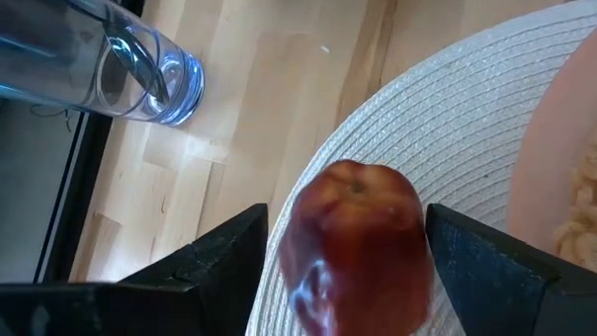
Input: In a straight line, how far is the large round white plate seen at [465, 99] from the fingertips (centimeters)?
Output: approximately 9.7 cm
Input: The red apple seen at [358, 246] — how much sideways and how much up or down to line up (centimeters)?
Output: right 0.2 cm, down 0.2 cm
